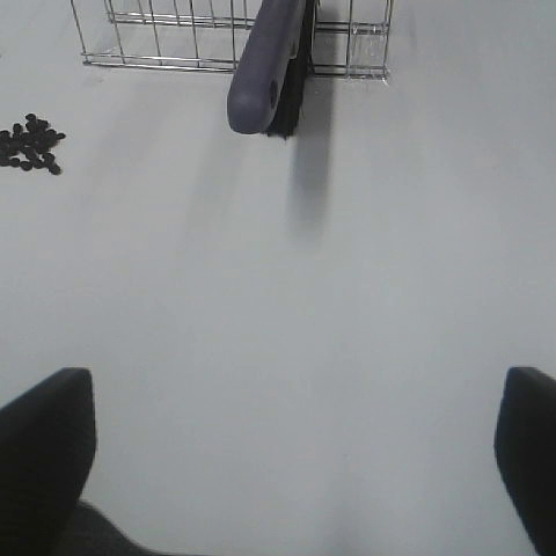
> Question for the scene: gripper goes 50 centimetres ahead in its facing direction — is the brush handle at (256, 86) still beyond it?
No.
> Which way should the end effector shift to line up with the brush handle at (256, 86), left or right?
Left.
